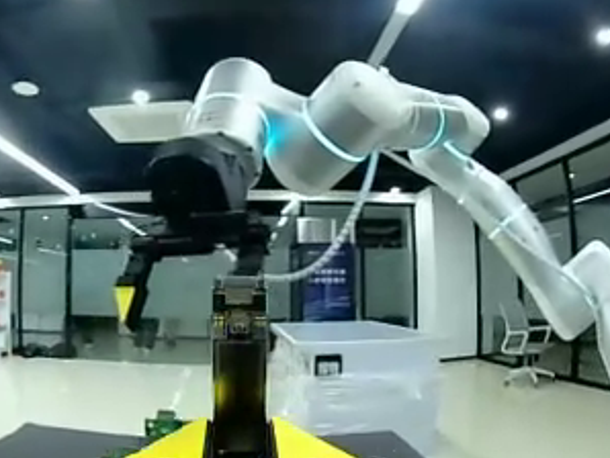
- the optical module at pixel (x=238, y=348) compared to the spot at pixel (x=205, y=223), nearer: The optical module at pixel (x=238, y=348).
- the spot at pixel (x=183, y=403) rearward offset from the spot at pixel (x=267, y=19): 1.0 meters.
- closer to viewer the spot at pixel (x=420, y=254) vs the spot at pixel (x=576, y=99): The spot at pixel (x=576, y=99).
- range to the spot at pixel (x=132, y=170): 5.1 meters.
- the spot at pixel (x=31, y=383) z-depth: 3.6 meters.
